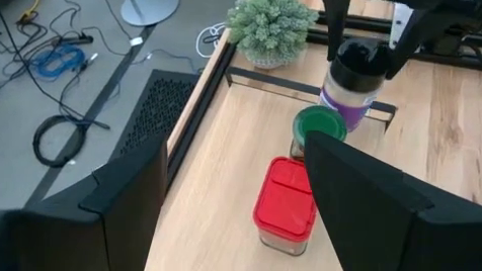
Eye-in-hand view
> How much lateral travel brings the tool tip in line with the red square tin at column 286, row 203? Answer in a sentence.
Seen from the wrist camera, the red square tin at column 286, row 203 is offset from the fingertips by 5.3 cm right.
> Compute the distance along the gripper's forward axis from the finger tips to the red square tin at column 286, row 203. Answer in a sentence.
Looking down the gripper's axis, the fingertips are behind the red square tin at column 286, row 203 by 12.7 cm.
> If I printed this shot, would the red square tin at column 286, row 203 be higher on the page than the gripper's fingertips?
No.
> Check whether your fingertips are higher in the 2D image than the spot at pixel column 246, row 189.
Yes.
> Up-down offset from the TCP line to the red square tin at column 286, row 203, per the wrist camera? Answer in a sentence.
The TCP, moving up or down in the tool frame to center on the red square tin at column 286, row 203, needs to go 12.4 cm down.
